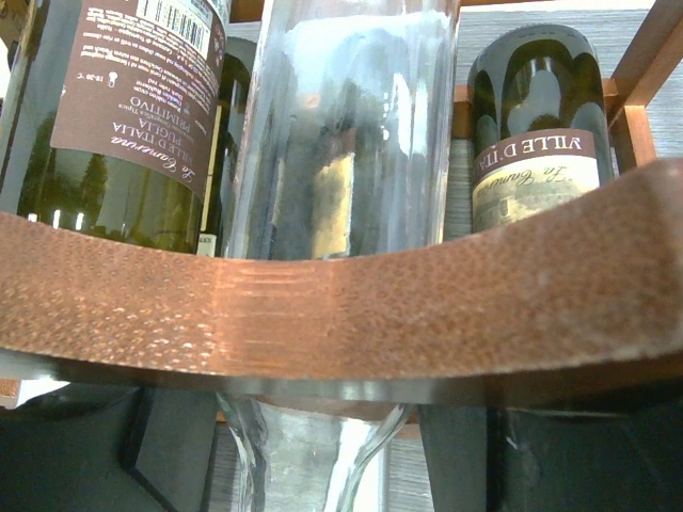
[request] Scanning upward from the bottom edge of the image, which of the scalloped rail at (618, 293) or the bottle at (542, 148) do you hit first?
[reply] The scalloped rail.
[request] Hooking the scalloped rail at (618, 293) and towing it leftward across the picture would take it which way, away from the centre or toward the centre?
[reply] Toward the centre.
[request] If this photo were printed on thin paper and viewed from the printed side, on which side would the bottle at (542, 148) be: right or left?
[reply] Right.
